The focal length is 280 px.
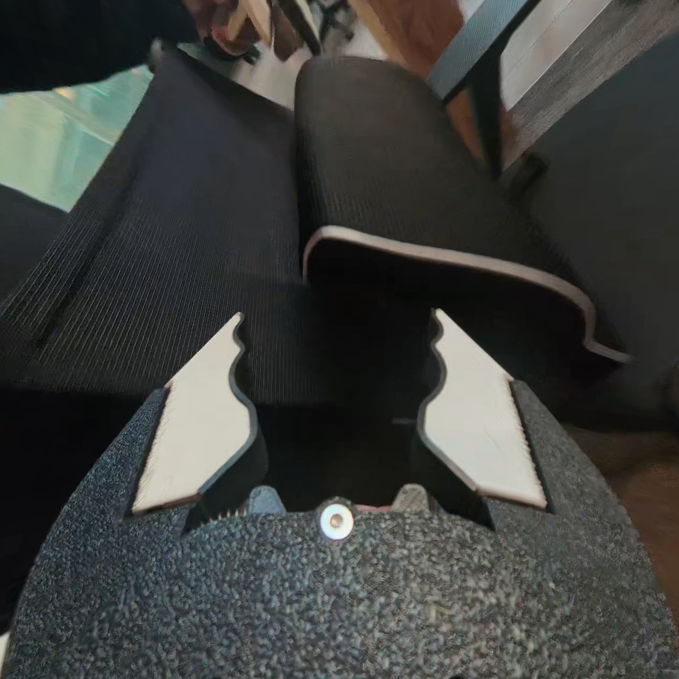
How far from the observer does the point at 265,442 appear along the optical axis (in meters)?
0.176

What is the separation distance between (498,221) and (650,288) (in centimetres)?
36.7

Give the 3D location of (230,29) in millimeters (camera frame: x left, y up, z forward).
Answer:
(117, 333, 306)

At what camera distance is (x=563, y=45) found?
103.3 centimetres

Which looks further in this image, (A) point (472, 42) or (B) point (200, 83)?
(A) point (472, 42)

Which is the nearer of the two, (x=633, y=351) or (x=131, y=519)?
(x=131, y=519)

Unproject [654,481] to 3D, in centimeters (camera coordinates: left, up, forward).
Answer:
(-67.8, -30.5, 61.4)

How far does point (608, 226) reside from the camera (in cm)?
42.0

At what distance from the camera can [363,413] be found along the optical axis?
0.633 ft

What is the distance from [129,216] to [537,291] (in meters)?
0.247

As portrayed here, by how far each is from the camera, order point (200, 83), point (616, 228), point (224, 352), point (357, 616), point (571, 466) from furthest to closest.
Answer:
point (616, 228) → point (200, 83) → point (224, 352) → point (571, 466) → point (357, 616)

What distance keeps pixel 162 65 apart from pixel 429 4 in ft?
2.994

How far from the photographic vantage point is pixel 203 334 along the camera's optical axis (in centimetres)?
16.4

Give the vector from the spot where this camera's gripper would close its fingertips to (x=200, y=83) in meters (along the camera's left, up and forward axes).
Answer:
(0.153, 0.270, 0.163)

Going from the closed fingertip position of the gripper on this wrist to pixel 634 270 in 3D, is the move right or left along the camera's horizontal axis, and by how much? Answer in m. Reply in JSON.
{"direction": "right", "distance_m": 0.399}

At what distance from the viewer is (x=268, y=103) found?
377 mm

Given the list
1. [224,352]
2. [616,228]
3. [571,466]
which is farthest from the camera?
[616,228]

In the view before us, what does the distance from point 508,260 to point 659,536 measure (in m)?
0.852

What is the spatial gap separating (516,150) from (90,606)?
1436 millimetres

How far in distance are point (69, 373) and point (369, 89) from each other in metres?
0.326

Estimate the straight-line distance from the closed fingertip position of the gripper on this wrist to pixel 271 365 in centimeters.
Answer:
5.5

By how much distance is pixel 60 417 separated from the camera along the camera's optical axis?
123 millimetres

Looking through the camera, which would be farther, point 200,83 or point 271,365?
point 200,83

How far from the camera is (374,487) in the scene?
23.3 centimetres

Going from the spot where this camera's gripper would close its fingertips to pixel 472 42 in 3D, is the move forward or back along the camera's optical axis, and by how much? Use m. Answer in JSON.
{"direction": "forward", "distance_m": 0.267}

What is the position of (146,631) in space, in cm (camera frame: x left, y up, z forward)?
(2.7, -4.0, 3.9)

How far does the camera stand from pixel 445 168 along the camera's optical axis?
0.650 feet
